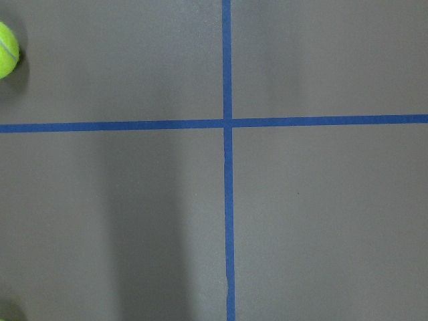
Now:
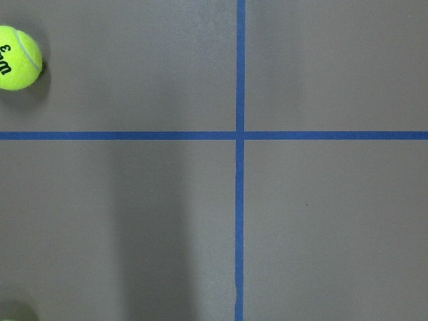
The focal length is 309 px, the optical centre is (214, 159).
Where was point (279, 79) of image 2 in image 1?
[268, 64]
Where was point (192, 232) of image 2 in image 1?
[180, 224]
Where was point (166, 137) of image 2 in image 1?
[151, 127]
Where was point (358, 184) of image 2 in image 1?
[351, 171]
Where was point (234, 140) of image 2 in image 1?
[221, 128]
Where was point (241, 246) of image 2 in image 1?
[232, 237]
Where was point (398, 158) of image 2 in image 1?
[392, 143]
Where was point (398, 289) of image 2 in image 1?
[393, 277]
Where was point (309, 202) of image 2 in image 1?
[300, 191]
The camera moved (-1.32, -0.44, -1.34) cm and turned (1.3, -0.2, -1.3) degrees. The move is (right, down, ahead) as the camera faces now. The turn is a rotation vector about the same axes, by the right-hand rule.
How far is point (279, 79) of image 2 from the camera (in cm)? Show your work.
Same point in image 1: (268, 64)
Lens distortion: small
Corrected for the turn = (268, 64) rotated by (-1.3, 0.2, 1.3) degrees = (271, 73)
Disparity in x = 271 - 279 = -8 px, too small to triangulate
Depth ≈ 37.2 cm
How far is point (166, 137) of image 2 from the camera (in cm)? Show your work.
Same point in image 1: (151, 127)
Lens distortion: small
Corrected for the turn = (151, 127) rotated by (-1.3, 0.2, 1.3) degrees = (153, 133)
Disparity in x = 153 - 166 = -13 px
Pixels from centre = 153 - 214 = -61 px
Depth = (focal length · move right - pixels from centre · move ahead) / disparity = (309 · (-1.32) - (-61) · (-1.34)) / (-13) = (-407.88 - 81.74) / (-13) = -489.62 / (-13) = 37.7 cm
